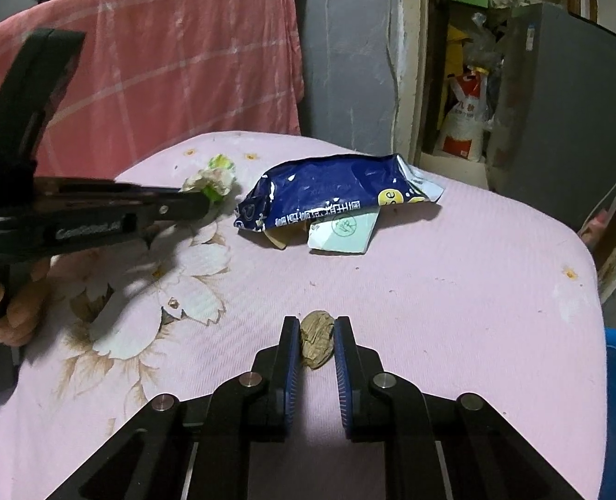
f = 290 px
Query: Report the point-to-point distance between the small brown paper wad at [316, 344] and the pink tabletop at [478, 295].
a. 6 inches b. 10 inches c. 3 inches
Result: c
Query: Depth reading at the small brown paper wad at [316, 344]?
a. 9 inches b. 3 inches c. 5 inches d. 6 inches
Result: c
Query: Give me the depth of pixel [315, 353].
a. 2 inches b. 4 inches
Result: b
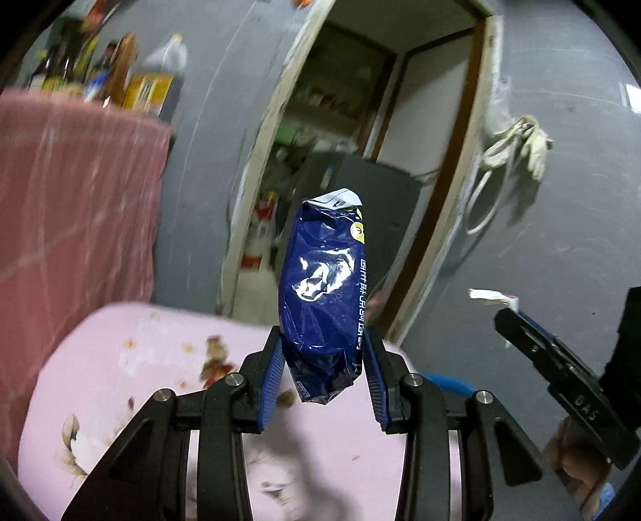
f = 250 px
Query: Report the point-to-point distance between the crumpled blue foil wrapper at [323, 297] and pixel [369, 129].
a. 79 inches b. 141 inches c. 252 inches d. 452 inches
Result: a
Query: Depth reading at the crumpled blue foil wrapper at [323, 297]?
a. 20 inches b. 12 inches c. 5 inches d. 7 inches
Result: c
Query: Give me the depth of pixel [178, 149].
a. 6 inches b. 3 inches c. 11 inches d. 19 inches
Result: d
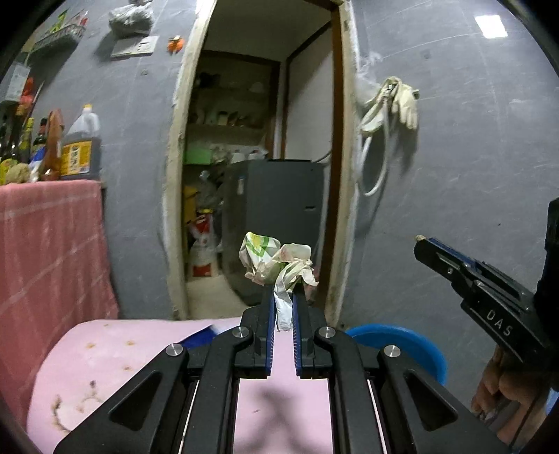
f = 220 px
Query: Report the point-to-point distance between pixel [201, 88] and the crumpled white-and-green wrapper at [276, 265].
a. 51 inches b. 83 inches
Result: b
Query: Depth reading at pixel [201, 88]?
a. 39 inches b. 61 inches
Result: b
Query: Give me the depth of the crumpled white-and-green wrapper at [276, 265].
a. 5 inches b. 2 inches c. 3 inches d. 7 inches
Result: a
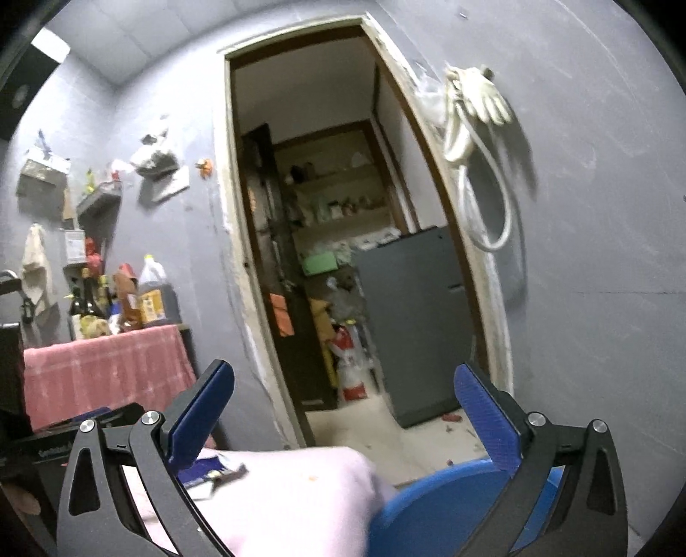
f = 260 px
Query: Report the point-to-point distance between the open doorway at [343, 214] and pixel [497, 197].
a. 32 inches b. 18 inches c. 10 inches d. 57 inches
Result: d
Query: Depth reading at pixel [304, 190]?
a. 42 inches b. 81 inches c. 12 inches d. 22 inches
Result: b
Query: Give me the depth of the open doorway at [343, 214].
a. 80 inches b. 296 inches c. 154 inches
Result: a
